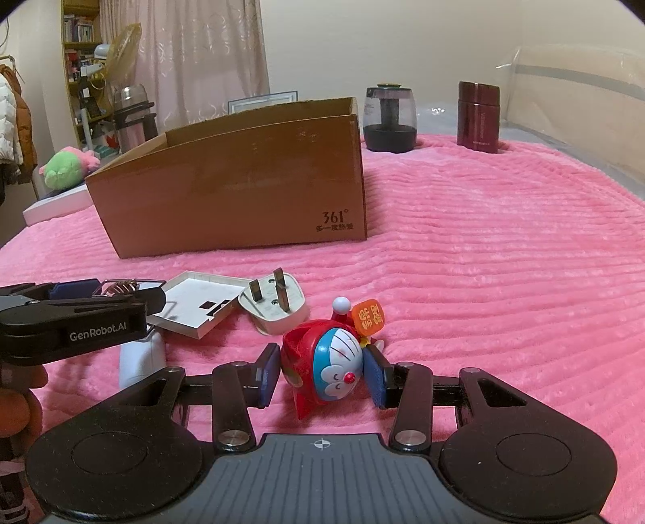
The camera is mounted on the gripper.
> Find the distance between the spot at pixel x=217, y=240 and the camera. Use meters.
Approximately 0.321 m.
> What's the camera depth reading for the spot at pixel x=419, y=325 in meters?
Approximately 0.204 m.
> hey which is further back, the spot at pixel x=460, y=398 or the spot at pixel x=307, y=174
The spot at pixel x=307, y=174.
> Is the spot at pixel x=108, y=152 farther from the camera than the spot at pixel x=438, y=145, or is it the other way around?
The spot at pixel x=108, y=152.
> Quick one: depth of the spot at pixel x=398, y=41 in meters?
Approximately 1.047 m.
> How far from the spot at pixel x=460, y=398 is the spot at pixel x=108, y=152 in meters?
Approximately 2.519 m.
